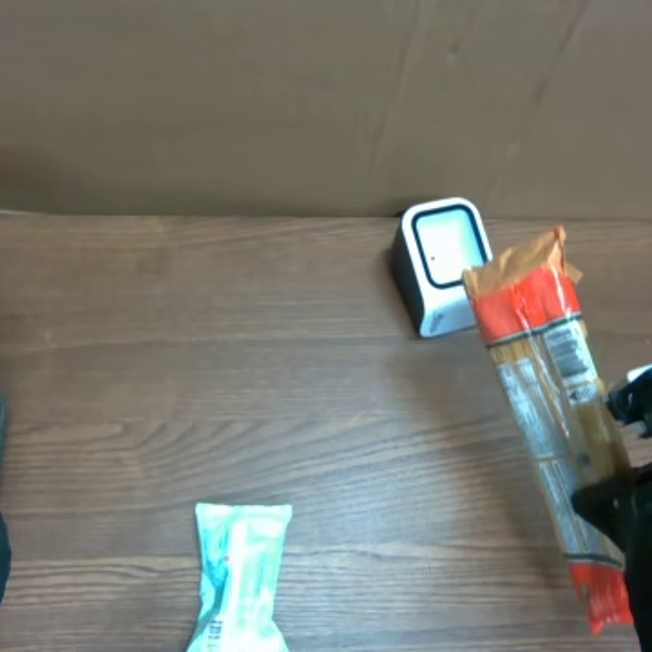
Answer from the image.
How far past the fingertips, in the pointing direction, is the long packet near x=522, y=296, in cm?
Depth-wise, along the approach, the long packet near x=522, y=296 lies in front of the fingers by 33.5 cm.

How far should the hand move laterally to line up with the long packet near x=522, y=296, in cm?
Lining my fingers up with the long packet near x=522, y=296 takes a sideways move of 15.7 cm to the right.

